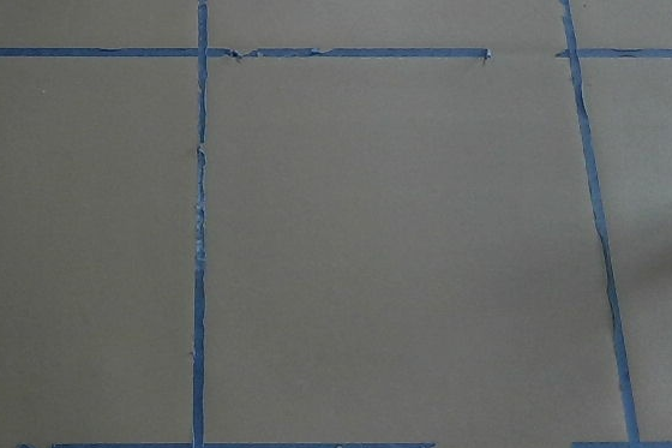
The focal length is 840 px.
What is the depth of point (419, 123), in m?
0.867
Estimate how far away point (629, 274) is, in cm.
81.7
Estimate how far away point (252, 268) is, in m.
0.820
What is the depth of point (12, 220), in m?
0.831
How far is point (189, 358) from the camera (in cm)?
78.3
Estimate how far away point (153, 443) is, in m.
0.758
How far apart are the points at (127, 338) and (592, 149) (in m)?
0.505
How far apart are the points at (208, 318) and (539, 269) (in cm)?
32.7
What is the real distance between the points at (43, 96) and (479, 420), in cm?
53.3
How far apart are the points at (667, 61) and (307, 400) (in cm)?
52.7
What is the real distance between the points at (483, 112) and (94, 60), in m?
0.413
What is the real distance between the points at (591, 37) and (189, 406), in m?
0.573
